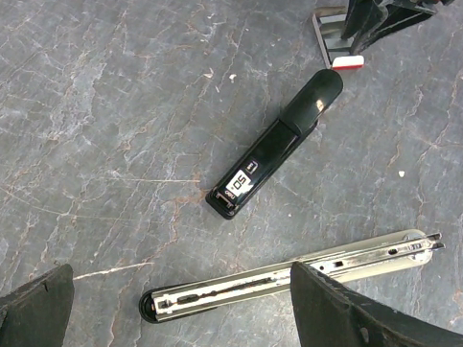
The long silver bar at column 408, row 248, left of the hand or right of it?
right
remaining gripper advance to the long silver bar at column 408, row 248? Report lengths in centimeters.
12.1
